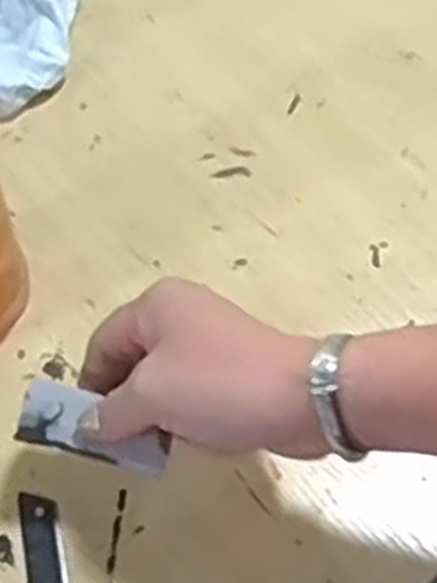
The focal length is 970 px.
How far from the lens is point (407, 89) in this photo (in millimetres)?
598

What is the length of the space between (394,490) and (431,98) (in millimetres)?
251

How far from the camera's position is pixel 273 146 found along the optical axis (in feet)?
1.90

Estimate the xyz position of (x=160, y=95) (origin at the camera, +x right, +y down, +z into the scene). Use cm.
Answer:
(-3.4, -11.6, 60.3)

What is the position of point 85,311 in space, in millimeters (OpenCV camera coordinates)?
(-71, 11, 522)

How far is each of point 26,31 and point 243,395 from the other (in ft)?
1.09

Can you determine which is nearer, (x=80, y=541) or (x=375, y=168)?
(x=80, y=541)

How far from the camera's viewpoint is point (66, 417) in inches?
16.96

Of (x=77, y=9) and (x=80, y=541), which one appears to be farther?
(x=77, y=9)

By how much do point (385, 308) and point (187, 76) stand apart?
199 millimetres

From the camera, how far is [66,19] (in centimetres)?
61.4

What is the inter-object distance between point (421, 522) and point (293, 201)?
7.77 inches

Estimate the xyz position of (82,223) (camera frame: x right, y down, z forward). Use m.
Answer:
(-0.076, -0.037, 0.553)

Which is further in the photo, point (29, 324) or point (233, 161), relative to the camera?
point (233, 161)

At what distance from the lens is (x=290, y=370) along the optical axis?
0.37 meters

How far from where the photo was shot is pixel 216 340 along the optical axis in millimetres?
385

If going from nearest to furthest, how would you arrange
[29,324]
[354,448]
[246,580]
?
[354,448] < [246,580] < [29,324]

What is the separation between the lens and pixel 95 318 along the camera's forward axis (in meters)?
0.52

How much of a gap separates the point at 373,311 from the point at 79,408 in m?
0.17

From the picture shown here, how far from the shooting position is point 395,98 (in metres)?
0.59

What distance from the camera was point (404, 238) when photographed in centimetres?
53.7

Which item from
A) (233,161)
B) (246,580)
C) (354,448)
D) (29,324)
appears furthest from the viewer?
(233,161)

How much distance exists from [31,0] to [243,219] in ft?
0.62
